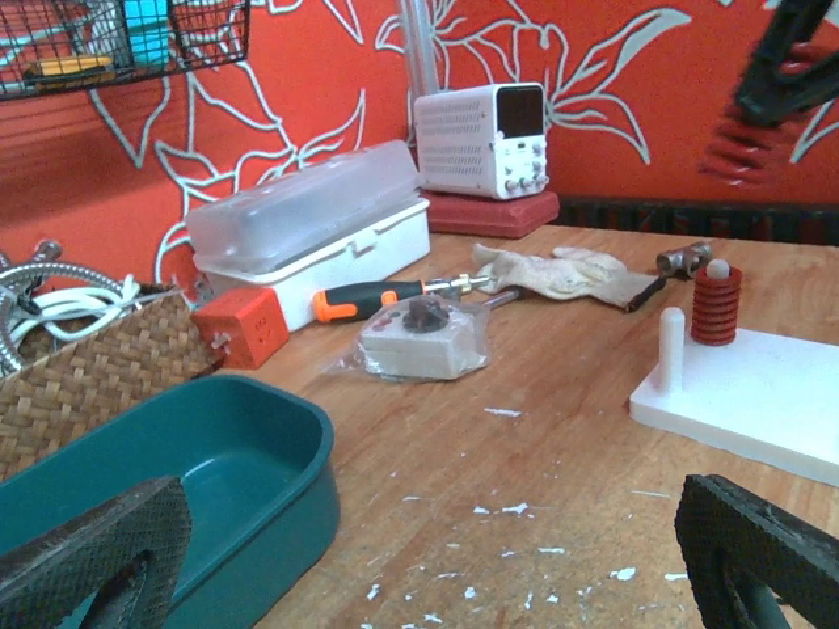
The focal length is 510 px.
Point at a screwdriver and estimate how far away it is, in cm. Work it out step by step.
Location: (354, 302)
Endpoints: (314, 306), (473, 289)
Span in the image = √((473 − 314)² + (306 − 289)²) = 160 px
True span ≈ 16.9 cm
Distance = focal length × true span / span in the image = 510 × 16.9 / 160 = 53.9 cm
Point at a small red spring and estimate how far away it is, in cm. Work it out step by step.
Location: (715, 295)
Endpoints: (694, 303), (738, 308)
Span in the image = √((738 − 694)² + (308 − 303)²) = 44 px
True span ≈ 2.9 cm
Distance = focal length × true span / span in the image = 510 × 2.9 / 44 = 33.6 cm
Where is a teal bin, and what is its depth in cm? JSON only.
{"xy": [245, 444], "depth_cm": 36.1}
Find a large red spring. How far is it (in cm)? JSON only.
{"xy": [747, 156], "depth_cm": 18.3}
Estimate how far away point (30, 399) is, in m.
0.364
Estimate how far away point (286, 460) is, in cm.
33.9
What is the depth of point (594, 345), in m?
0.425
